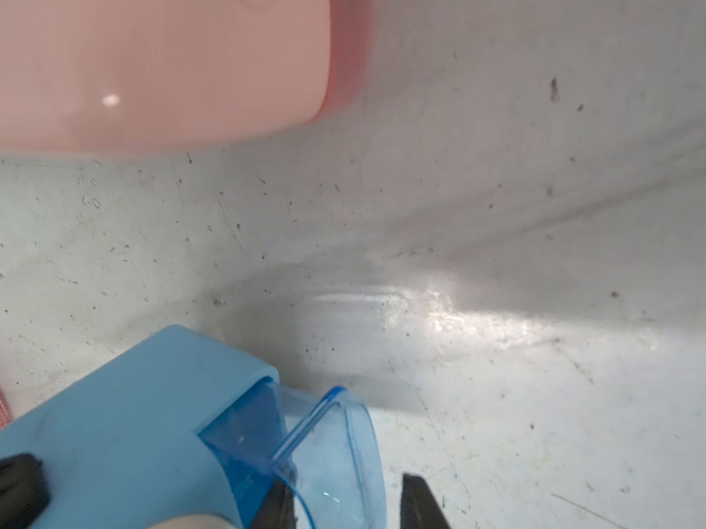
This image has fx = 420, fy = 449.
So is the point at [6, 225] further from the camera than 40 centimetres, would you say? no
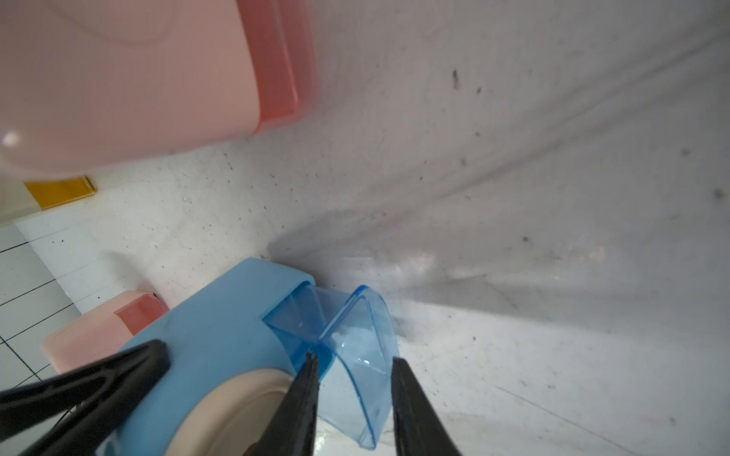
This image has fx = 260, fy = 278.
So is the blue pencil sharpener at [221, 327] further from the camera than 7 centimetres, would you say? yes
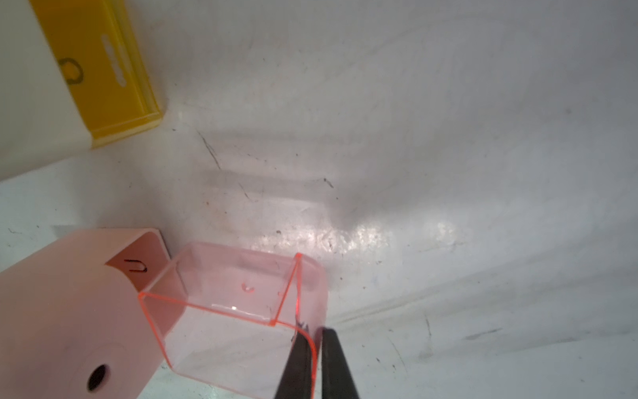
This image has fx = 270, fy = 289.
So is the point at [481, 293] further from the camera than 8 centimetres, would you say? yes
